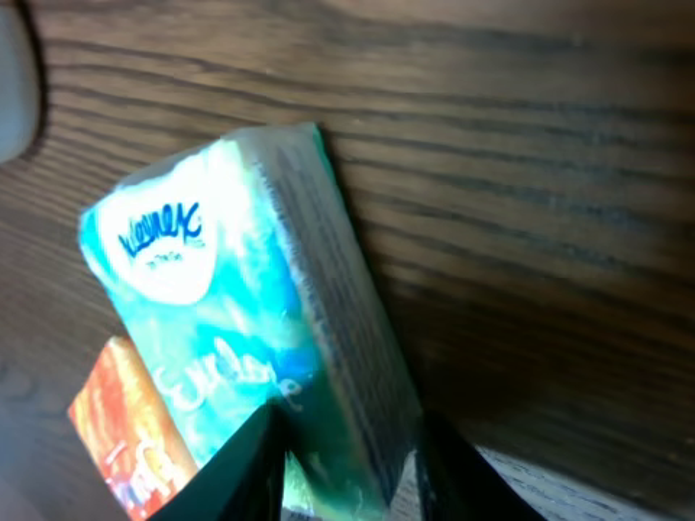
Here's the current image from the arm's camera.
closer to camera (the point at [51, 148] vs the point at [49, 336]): the point at [51, 148]
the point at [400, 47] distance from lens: 80 millimetres
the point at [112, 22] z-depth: 118 millimetres
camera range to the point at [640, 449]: 79 millimetres
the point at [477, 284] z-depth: 86 millimetres
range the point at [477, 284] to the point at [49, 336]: 191 millimetres
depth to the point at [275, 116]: 99 millimetres
